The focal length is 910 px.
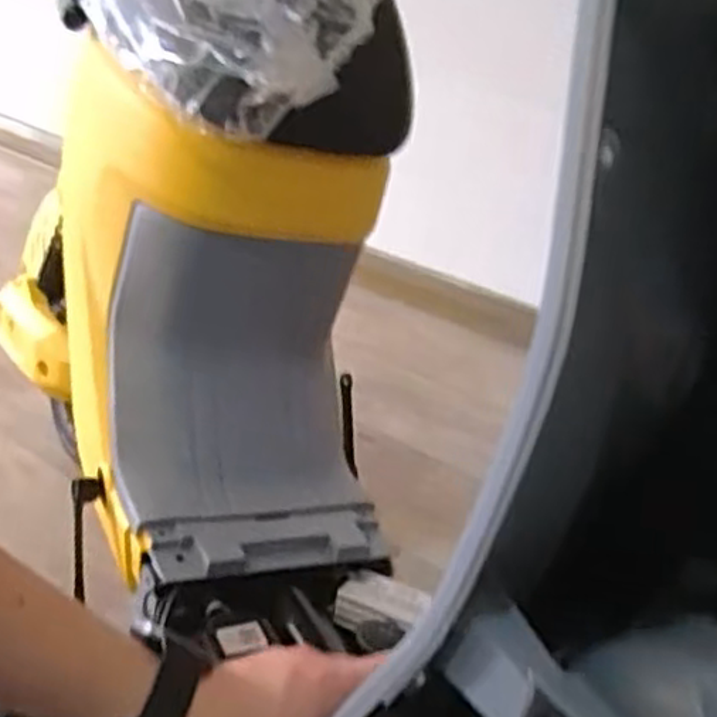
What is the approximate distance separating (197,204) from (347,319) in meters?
1.05

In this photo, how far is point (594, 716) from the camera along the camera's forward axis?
320 millimetres

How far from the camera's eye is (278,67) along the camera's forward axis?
0.67 metres

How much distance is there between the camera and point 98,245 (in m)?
0.82

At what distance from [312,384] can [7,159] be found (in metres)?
1.79

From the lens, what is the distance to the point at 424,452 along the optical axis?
140.8 cm

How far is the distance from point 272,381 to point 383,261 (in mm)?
976

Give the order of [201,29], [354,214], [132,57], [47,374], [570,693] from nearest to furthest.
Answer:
1. [570,693]
2. [201,29]
3. [132,57]
4. [354,214]
5. [47,374]

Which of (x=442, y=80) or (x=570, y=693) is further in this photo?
(x=442, y=80)

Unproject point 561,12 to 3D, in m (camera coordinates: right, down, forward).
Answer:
(0.340, -0.579, 1.538)

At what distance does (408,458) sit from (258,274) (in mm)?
654

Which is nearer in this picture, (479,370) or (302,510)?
(302,510)

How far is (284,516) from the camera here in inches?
32.43

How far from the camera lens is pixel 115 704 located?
0.40 m

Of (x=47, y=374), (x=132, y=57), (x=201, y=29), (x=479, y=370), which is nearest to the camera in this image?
(x=201, y=29)

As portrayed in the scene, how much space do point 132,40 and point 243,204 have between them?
15.1 centimetres

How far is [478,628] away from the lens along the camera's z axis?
1.130ft

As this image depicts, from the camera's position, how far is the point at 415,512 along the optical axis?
1332mm

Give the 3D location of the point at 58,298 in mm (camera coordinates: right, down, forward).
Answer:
(-367, -74, 1115)

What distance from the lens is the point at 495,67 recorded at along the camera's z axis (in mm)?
1680

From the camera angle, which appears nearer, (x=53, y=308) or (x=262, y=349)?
(x=262, y=349)

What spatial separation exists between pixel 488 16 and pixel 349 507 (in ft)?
3.54

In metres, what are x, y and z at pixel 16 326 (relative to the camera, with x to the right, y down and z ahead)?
(-0.430, -0.040, 1.142)
